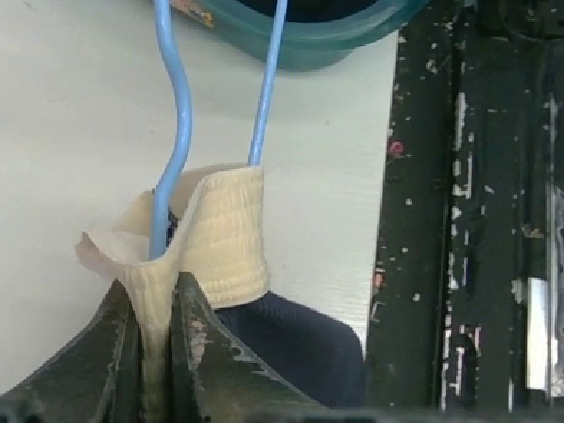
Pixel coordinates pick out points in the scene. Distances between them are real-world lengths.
The spot at 332,37 lies at a distance from the spot at 69,395 of about three hundred fifty-six millimetres.
Looking through the camera, the spot at 497,9 is about five hundred millimetres away.
Comparing the spot at 359,233 with the spot at 119,389, the nearer to the camera is the spot at 119,389.
